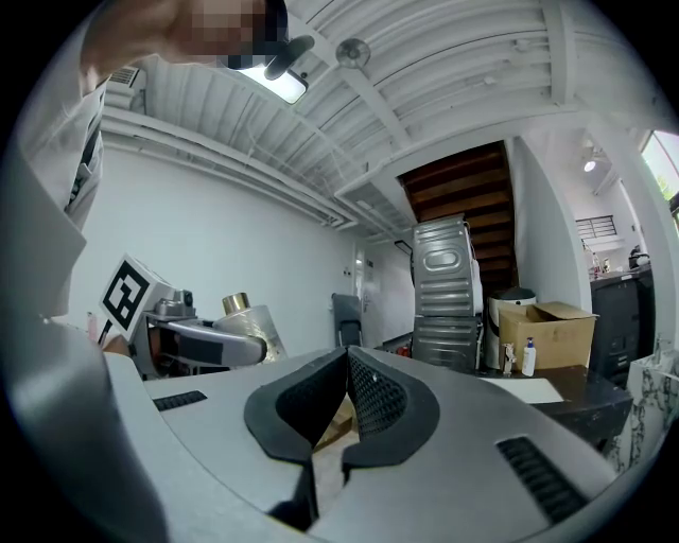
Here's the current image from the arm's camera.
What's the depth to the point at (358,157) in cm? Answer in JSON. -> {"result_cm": 163}
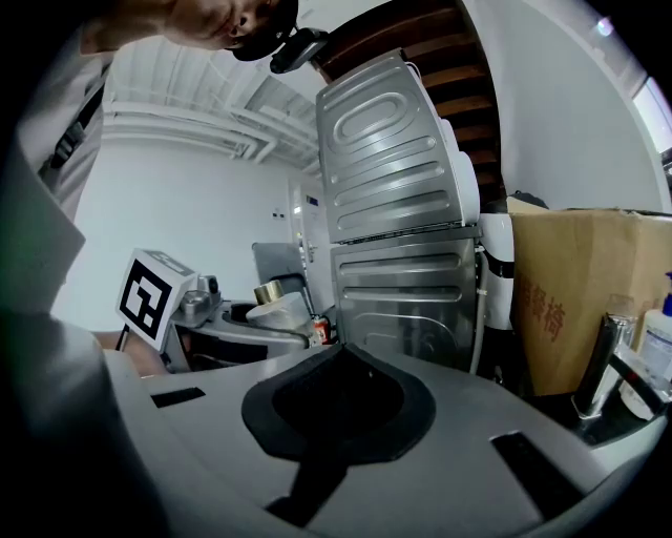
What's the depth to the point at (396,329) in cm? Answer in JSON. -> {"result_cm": 50}
